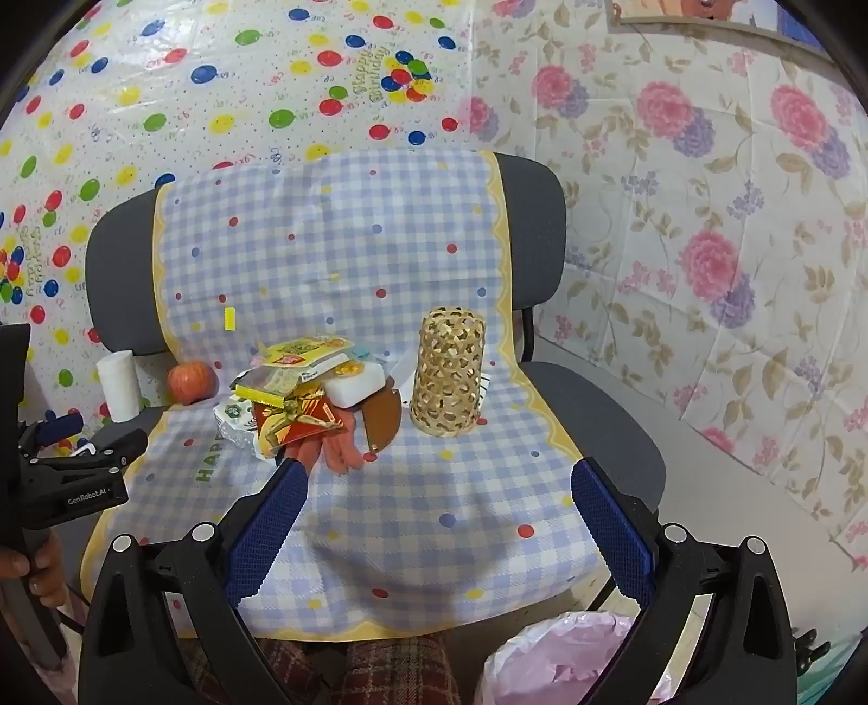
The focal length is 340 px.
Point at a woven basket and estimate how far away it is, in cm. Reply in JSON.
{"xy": [448, 375], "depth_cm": 32.6}
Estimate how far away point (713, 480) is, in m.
0.44
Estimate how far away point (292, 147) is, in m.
0.50
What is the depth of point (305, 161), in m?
0.38
